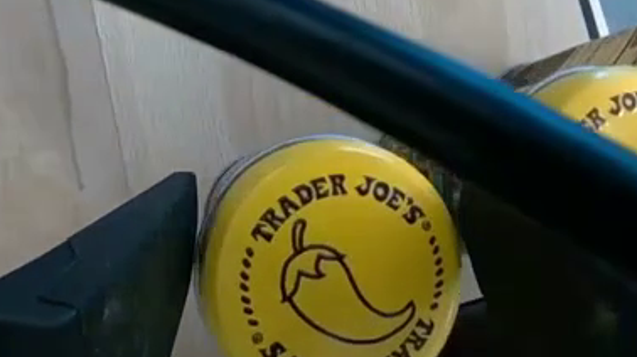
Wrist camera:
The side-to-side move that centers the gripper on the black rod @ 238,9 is 14mm to the left.
